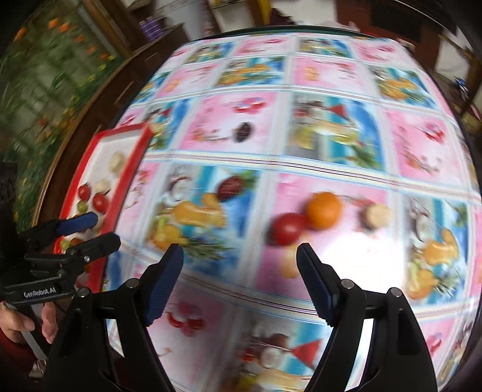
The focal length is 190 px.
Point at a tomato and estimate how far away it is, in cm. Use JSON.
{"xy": [286, 228], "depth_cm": 14.7}
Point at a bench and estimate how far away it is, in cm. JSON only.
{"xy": [331, 127], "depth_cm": 19.9}
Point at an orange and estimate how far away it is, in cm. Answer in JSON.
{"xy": [324, 210], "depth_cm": 13.9}
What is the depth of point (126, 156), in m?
0.28
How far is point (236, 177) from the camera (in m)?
0.19
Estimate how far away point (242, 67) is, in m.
0.30
